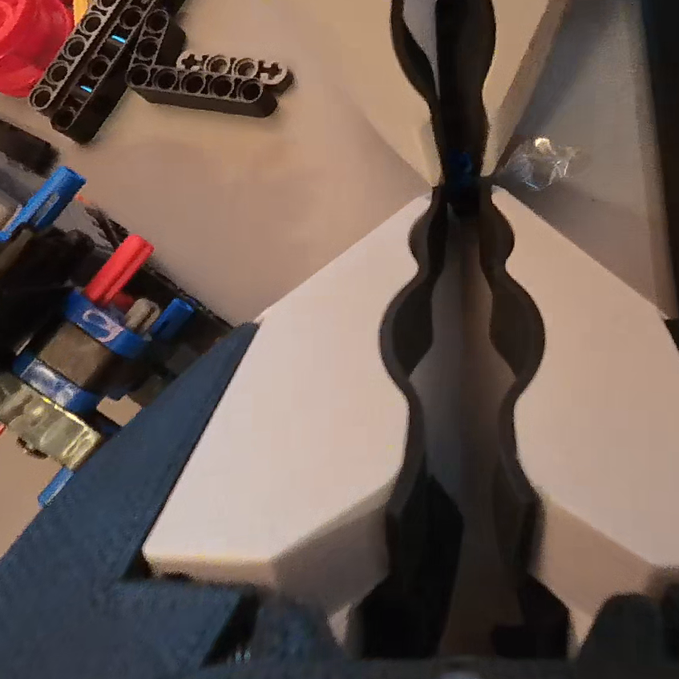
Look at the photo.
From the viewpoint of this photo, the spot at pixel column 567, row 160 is 14.1cm away.
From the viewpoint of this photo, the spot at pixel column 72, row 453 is 12.4cm away.
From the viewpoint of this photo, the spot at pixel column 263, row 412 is 8.5cm away.
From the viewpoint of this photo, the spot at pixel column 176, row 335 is 15.2cm away.
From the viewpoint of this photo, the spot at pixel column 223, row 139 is 17.3cm away.
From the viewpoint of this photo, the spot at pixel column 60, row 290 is 12.0cm away.
